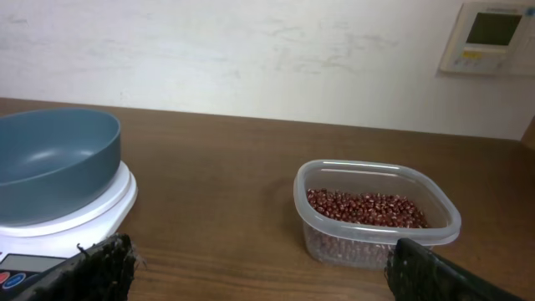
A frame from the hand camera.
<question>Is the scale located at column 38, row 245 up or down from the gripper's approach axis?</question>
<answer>Down</answer>
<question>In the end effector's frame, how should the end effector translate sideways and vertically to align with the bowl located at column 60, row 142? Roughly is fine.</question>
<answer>Left: 27 cm / down: 7 cm</answer>
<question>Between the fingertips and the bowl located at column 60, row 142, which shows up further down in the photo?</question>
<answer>The fingertips</answer>
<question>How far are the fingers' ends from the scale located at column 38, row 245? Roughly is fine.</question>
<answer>About 28 cm</answer>
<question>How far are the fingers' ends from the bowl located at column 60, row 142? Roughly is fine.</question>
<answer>About 38 cm</answer>
